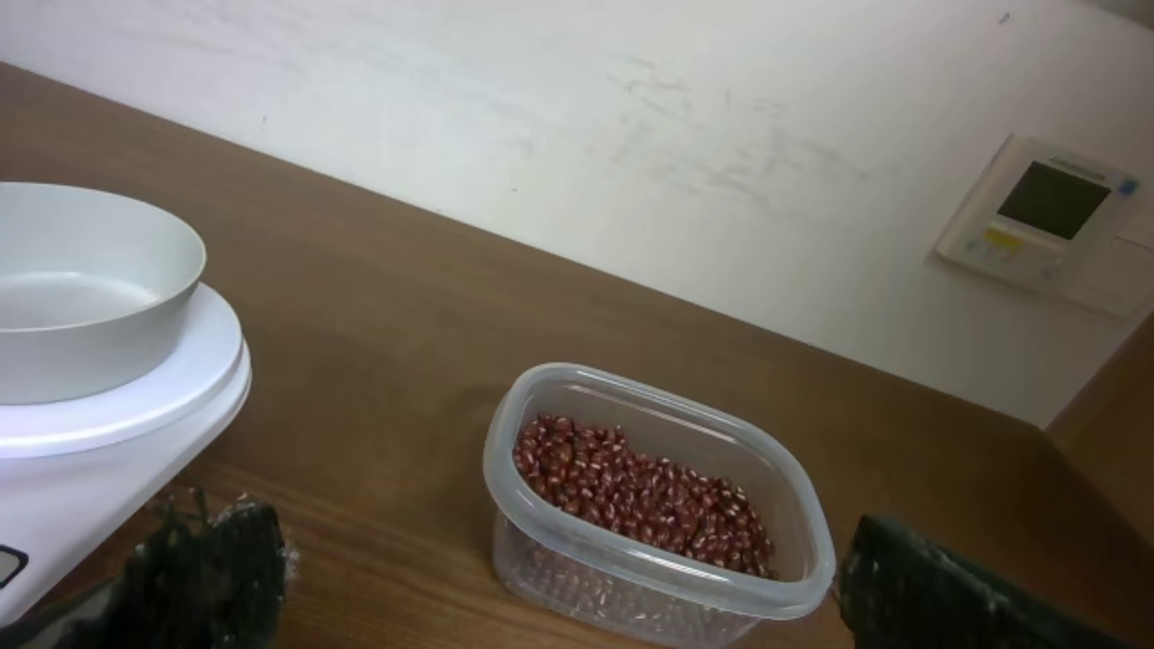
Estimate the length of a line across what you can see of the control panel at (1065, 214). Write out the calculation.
Physical size: about 12.8 cm
Opposite edges: (1036, 290), (1087, 159)
Size in the image = sqrt((1087 - 1036)^2 + (290 - 159)^2) = 141 px
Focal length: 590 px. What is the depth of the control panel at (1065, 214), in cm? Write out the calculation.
Distance from the camera = focal length * physical size / size in the image = 590 * 12.8 / 141 = 53.6 cm
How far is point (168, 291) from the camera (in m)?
0.285
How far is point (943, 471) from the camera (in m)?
0.507
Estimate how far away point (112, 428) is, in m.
0.237
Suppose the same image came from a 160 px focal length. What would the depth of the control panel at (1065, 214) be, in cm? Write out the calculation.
Distance from the camera = focal length * physical size / size in the image = 160 * 12.8 / 141 = 14.5 cm
